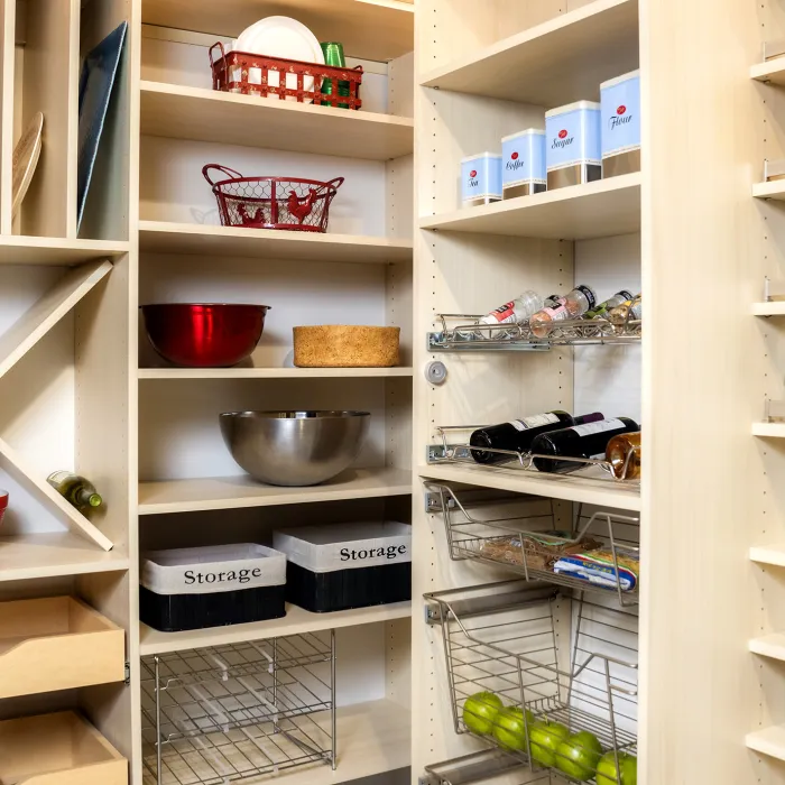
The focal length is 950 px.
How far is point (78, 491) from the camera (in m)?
1.986
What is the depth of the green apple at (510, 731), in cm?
184.2
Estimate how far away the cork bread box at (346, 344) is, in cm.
203.7
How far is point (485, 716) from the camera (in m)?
1.908
